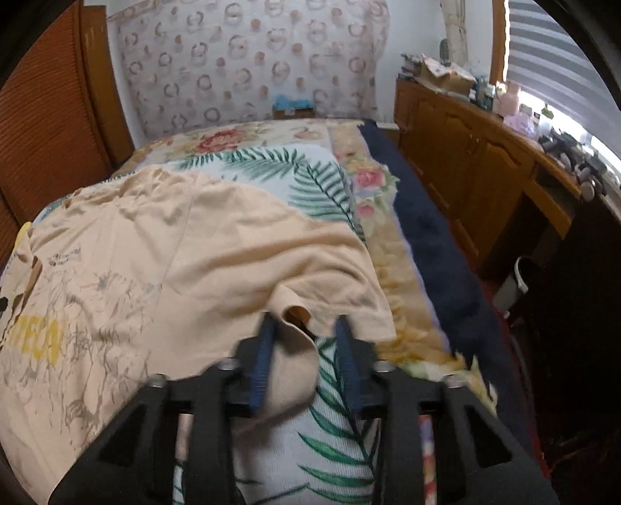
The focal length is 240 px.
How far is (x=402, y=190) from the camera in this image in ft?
2.270

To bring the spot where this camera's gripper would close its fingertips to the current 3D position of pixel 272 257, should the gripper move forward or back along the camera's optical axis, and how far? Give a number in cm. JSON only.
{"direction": "forward", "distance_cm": 3.1}

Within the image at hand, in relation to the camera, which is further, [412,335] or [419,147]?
[419,147]

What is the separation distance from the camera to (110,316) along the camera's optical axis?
129 mm

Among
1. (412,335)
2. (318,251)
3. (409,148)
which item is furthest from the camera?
(409,148)

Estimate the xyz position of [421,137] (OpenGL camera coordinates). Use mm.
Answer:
(834, 850, -1393)

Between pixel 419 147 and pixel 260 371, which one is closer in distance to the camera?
pixel 260 371

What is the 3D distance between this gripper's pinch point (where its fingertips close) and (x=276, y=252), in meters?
0.056

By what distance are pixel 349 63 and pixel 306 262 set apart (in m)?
2.021

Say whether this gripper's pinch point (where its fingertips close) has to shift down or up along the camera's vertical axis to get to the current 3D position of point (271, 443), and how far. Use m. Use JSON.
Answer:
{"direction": "down", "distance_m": 0.053}

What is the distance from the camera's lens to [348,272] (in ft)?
0.501

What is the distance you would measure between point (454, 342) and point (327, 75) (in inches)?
77.91

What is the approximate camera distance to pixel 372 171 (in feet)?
2.538

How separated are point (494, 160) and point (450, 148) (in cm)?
38.4

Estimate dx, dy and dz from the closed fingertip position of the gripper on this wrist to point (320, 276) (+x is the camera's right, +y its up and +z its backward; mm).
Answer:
(9, 25, -19)

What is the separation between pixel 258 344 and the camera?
93 mm

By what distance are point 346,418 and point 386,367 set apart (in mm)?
43

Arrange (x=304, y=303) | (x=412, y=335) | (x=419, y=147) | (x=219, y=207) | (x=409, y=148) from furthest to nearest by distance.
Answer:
1. (x=409, y=148)
2. (x=419, y=147)
3. (x=412, y=335)
4. (x=219, y=207)
5. (x=304, y=303)

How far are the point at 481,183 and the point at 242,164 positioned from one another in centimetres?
112.6

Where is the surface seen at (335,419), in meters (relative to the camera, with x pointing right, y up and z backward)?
(0.015, -0.077, -0.095)

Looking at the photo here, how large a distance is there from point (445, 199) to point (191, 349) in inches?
59.22

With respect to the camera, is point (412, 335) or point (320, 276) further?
point (412, 335)

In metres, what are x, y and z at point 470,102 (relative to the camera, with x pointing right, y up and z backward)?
(0.987, 0.917, -0.930)

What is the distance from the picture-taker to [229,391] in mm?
69

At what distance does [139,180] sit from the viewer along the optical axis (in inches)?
9.60

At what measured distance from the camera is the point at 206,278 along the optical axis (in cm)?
14.8

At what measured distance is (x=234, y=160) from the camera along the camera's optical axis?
27.7cm
